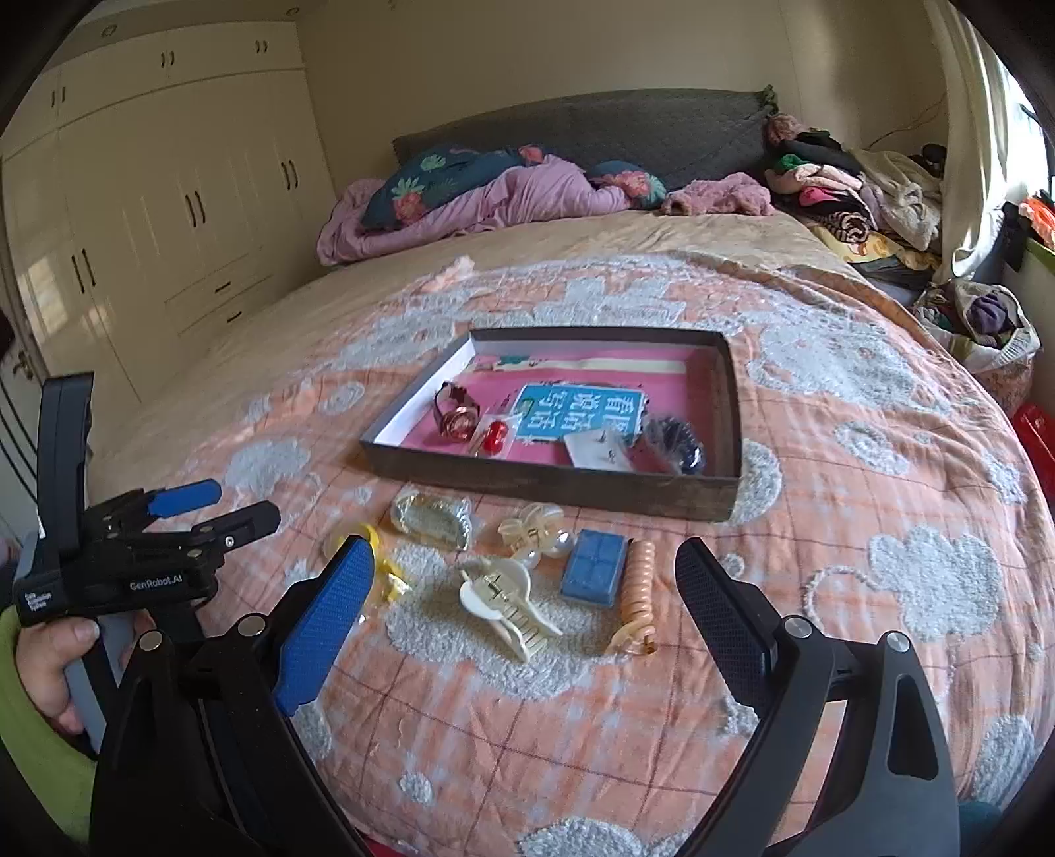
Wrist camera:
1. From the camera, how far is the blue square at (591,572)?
About 0.219 meters
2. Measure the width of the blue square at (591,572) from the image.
About 0.032 meters
